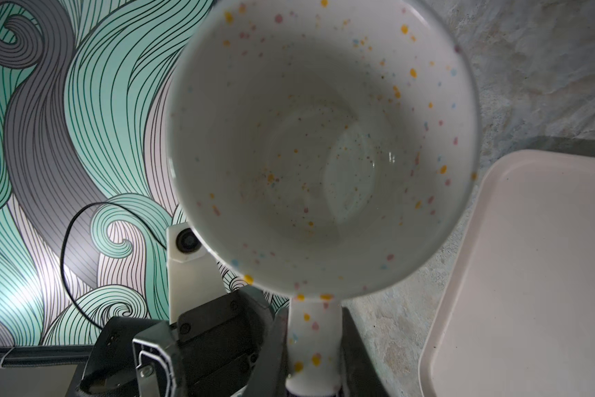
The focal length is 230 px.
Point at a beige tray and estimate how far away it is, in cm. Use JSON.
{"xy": [532, 331], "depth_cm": 18.1}
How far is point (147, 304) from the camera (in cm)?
64.0
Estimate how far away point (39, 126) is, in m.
0.487
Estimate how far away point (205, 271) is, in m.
0.212
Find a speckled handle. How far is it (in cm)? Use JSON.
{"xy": [314, 318], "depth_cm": 7.5}
